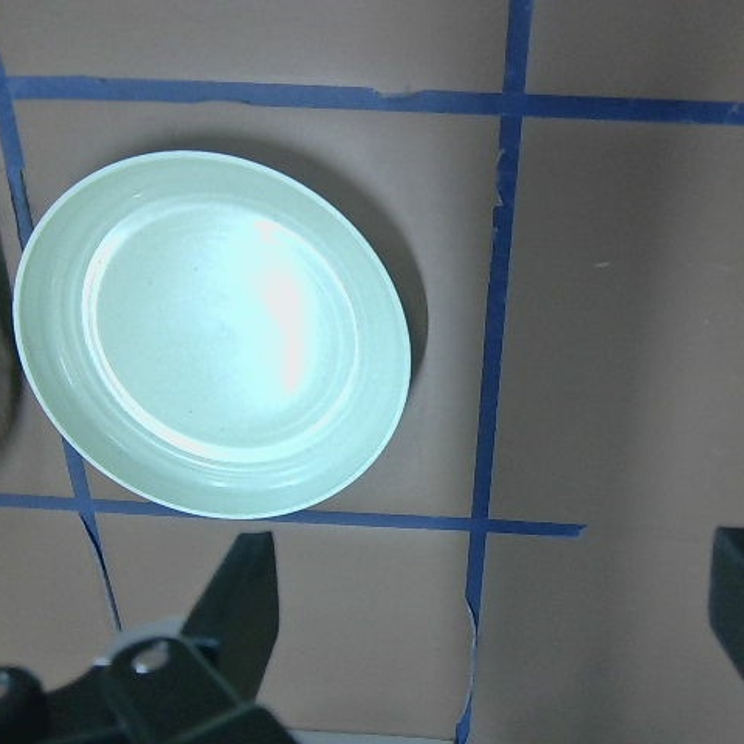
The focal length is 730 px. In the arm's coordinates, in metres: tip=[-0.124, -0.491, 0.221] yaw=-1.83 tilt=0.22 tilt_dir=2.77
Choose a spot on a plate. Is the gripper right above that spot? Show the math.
Plate: at (213, 337)
Going straight down, the gripper lands at: (482, 266)
Offset right in the picture ≈ -0.140 m
Offset up in the picture ≈ -0.035 m
Picture right, in the arm's axes = (cos(yaw), sin(yaw)) = (cos(-1.83), sin(-1.83)) = (-0.256, -0.967)
Picture up, in the arm's axes = (-sin(yaw), cos(yaw)) = (0.967, -0.256)
Move = offset right × picture right + offset up × picture up = -0.140 × (-0.256, -0.967) + (-0.035) × (0.967, -0.256) = (0.002, 0.144) m
Goal = tip + move = (-0.124, -0.491) + (0.002, 0.144) = (-0.122, -0.347) m
Length of the move = √(0.002² + 0.144²) = 0.144 m
Lined up (within 0.02 m)? 0.144 ≥ 0.02, so no
